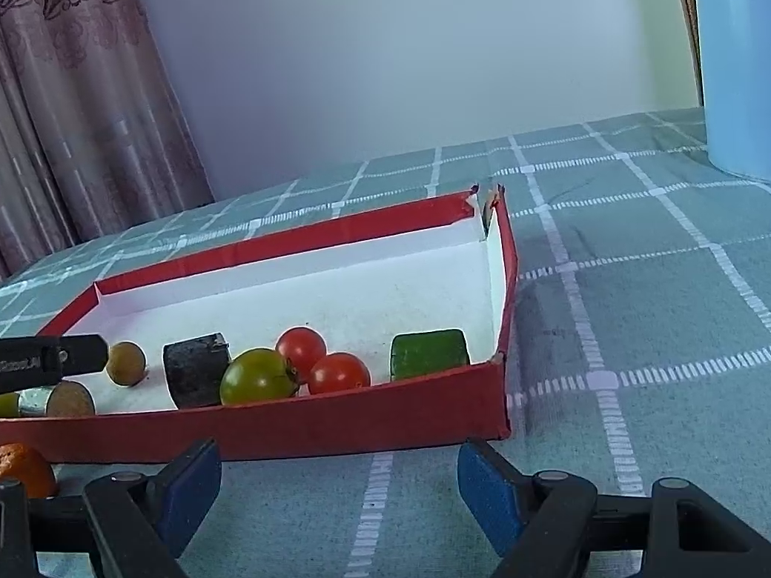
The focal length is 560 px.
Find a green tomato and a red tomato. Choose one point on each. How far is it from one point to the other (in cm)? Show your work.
Green tomato: pixel (257, 375), depth ≈ 23.3 cm
Red tomato: pixel (339, 371), depth ≈ 22.8 cm
Difference in the image plane ≈ 3.5 cm
Depth difference = 23.3 − 22.8 = 0.5 cm
Distance = √(difference in the image plane² + depth difference²) = √(3.5² + 0.5²) = 3.5 cm
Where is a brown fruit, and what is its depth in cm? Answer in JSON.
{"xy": [18, 462], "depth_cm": 22.1}
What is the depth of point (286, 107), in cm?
121.7
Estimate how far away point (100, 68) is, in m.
1.159
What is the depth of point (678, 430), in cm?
16.5
